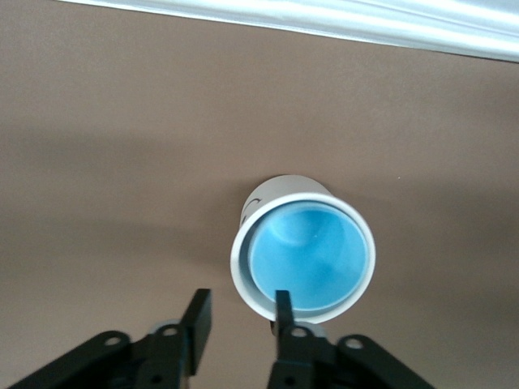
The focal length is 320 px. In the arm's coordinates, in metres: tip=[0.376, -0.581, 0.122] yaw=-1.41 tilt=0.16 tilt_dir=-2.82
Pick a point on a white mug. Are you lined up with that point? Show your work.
White mug: at (252, 287)
Spot straight below the gripper: (243, 285)
Offset right in the image ≈ 0.005 m
Offset up in the image ≈ -0.005 m
Image right, in the arm's axes = (cos(yaw), sin(yaw)) = (cos(-1.41), sin(-1.41)) = (0.160, -0.987)
Image up, in the arm's axes = (-sin(yaw), cos(yaw)) = (0.987, 0.160)
Move = offset right × image right + offset up × image up = 0.005 × (0.160, -0.987) + (-0.005) × (0.987, 0.160) = (-0.004, -0.006) m
New position = tip + move = (0.376, -0.581) + (-0.004, -0.006) = (0.372, -0.587) m
Distance to move = √((-0.004)² + (-0.006)²) = 0.007 m
Lined up (within 0.02 m)? 0.007 < 0.02, so yes
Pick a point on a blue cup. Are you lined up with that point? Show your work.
Blue cup: at (308, 259)
Spot straight below the gripper: (243, 285)
Offset right in the image ≈ 0.051 m
Offset up in the image ≈ -0.013 m (as if seen from straight overhead; perspective puts the point's pixel above the landing spot)
Image right, in the arm's axes = (cos(yaw), sin(yaw)) = (cos(-1.41), sin(-1.41)) = (0.160, -0.987)
Image up, in the arm's axes = (-sin(yaw), cos(yaw)) = (0.987, 0.160)
Move = offset right × image right + offset up × image up = 0.051 × (0.160, -0.987) + (-0.013) × (0.987, 0.160) = (-0.005, -0.052) m
New position = tip + move = (0.376, -0.581) + (-0.005, -0.052) = (0.371, -0.633) m
Distance to move = √((-0.005)² + (-0.052)²) = 0.052 m
Lined up (within 0.02 m)? 0.052 ≥ 0.02, so no
